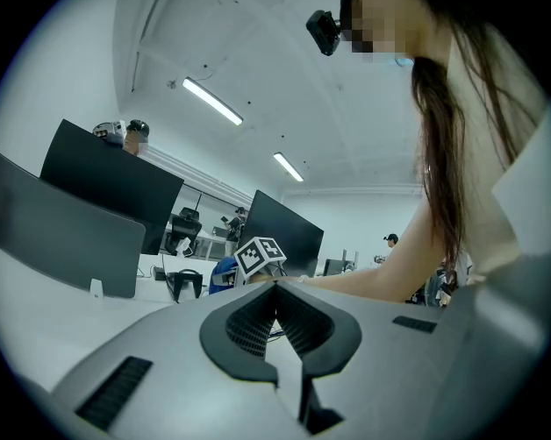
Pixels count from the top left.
the spot at (273, 150) depth beyond the spot at (356, 131) (meters): 1.2
closer to camera (the spot at (313, 237) vs the spot at (202, 137)): spot at (313, 237)
more distant: the spot at (213, 140) or the spot at (327, 166): spot at (327, 166)
depth at the spot at (334, 101) (meters): 1.7
Euclidean the spot at (273, 150)–the spot at (213, 140) (meters): 1.6
